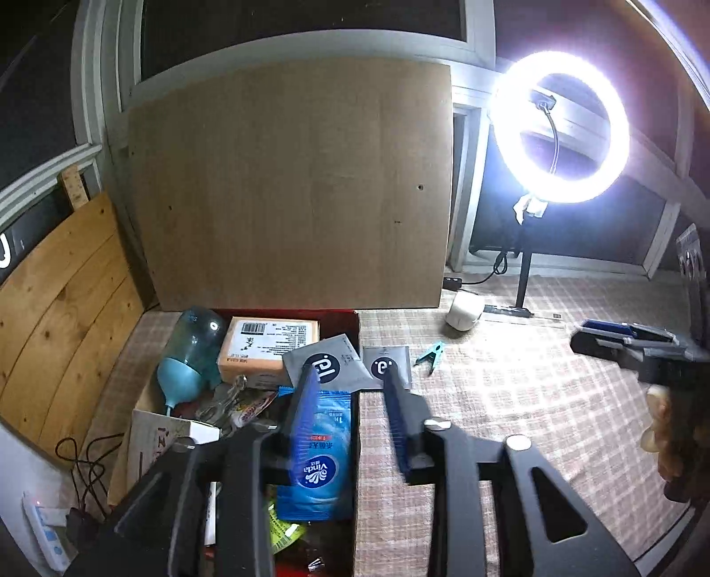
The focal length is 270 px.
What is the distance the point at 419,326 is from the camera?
437 mm

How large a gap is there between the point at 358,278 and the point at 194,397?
30.2cm

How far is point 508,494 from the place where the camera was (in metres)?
0.049

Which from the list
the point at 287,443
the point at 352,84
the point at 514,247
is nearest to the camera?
the point at 287,443

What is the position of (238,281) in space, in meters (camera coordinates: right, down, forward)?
(-0.194, -0.032, 0.443)

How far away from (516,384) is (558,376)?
0.090 metres

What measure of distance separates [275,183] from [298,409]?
1.182 ft

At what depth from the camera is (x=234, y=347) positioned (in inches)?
11.04

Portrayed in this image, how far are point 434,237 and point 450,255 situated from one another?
157 mm

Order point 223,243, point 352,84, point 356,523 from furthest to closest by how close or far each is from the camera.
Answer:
point 223,243 > point 352,84 > point 356,523

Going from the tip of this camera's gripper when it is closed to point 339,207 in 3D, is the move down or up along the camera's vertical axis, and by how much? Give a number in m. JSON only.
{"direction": "up", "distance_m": 0.170}

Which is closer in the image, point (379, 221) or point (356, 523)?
point (356, 523)

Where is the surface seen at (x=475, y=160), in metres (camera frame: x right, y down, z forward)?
(0.220, -0.244, 0.395)

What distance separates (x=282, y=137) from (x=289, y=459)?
1.284 ft

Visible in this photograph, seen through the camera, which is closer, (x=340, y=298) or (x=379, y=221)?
(x=379, y=221)

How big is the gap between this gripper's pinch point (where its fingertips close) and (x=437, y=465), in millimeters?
72

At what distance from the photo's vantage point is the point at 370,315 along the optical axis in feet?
1.507

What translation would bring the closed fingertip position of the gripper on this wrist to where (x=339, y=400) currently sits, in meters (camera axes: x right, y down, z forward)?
(-0.009, 0.058, 0.108)

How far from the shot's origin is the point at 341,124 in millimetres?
324

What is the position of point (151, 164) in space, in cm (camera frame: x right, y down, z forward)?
(-34.4, -23.5, 33.3)

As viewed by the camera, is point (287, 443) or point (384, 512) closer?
point (287, 443)

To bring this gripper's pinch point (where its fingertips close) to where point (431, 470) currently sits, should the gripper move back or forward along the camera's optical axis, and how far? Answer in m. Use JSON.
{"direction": "back", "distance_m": 0.065}

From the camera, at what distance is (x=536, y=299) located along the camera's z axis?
47.6 centimetres

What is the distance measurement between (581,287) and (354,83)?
67.4cm

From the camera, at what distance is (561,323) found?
420 millimetres

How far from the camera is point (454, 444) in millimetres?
65

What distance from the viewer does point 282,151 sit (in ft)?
1.123
